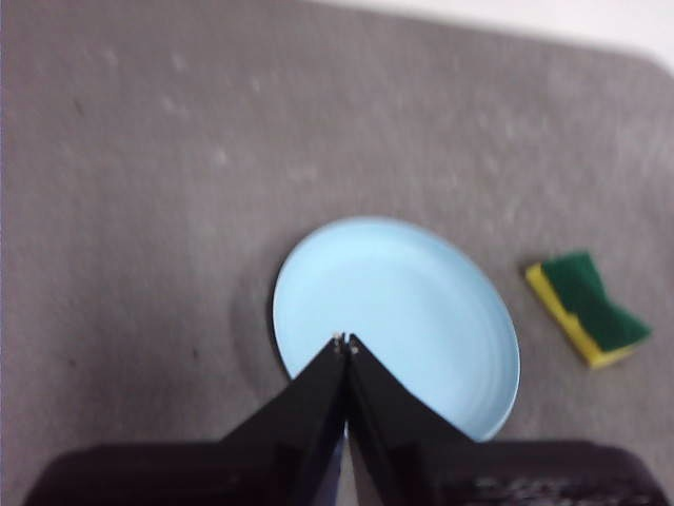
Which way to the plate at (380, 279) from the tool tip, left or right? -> right
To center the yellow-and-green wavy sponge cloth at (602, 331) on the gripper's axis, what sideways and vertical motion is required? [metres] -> 0.226 metres right, then 0.140 metres down
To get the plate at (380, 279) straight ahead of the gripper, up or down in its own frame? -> down
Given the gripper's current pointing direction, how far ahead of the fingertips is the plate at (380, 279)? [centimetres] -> around 26.8 centimetres
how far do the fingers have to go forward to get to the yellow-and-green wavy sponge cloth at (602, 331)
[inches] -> around 10.1 inches
